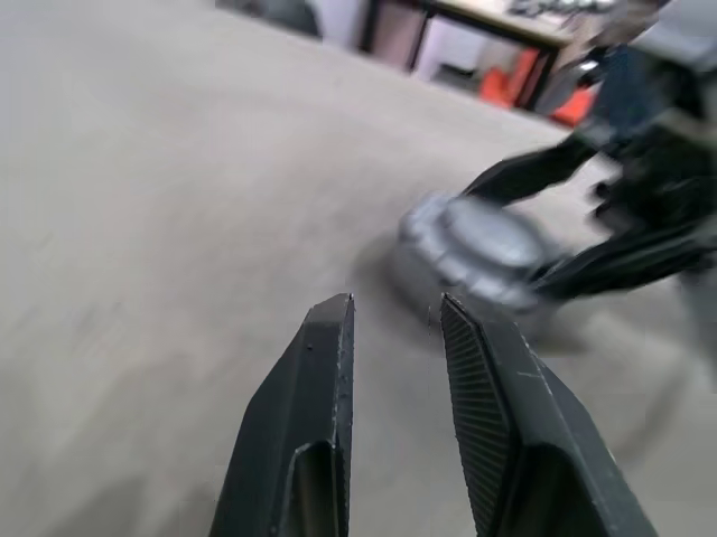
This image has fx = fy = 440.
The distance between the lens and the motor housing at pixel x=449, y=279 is 19.5 cm.
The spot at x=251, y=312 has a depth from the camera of 18.0 cm.
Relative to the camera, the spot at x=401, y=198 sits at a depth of 29.0 cm.
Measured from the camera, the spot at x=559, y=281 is 19.4 cm away.
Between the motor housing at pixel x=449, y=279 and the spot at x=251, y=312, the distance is 8.6 cm.
